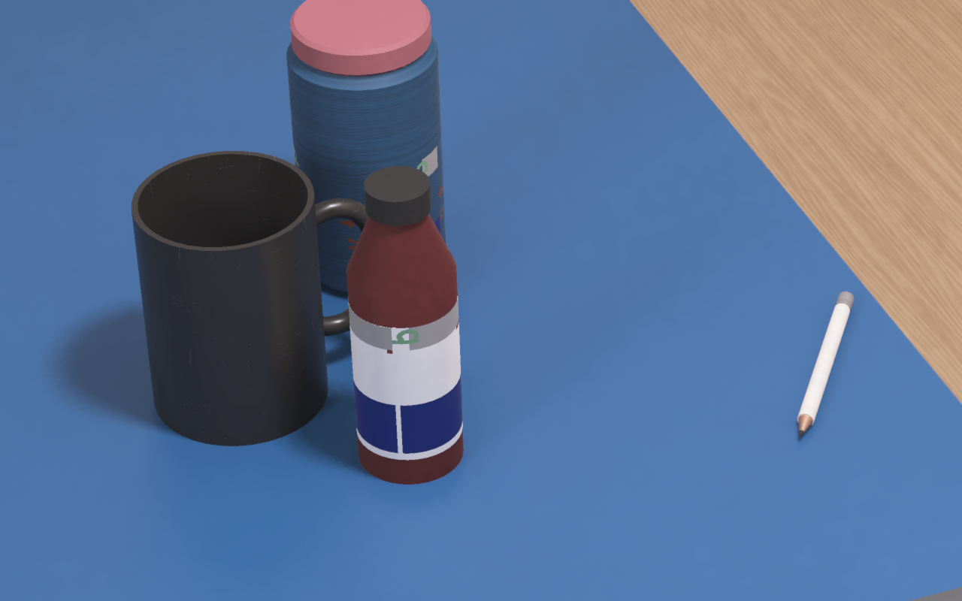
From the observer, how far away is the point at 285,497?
133.3cm

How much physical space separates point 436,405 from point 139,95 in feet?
1.328

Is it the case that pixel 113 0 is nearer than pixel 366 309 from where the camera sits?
No

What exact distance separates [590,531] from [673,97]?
391 mm

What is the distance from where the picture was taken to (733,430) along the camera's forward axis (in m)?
1.366

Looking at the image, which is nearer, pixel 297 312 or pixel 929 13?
pixel 297 312

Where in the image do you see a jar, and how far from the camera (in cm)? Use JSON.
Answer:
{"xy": [362, 107], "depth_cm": 139.4}

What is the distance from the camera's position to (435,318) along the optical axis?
1.289 m

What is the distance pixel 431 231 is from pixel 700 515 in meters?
0.185

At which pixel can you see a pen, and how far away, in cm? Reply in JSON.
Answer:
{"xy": [824, 361], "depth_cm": 139.6}

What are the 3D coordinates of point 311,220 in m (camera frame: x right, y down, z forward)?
(-0.080, -0.038, 1.331)

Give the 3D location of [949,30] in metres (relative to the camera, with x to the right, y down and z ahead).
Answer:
(0.506, -0.292, 3.040)

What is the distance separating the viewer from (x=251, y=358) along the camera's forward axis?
1.338 meters

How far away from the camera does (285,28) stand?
1.699 m

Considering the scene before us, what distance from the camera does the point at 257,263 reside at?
1310mm

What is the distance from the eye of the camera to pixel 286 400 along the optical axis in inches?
53.60

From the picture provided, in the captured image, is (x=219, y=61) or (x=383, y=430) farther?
(x=219, y=61)

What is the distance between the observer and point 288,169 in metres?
1.358

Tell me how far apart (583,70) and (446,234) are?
18.7 cm
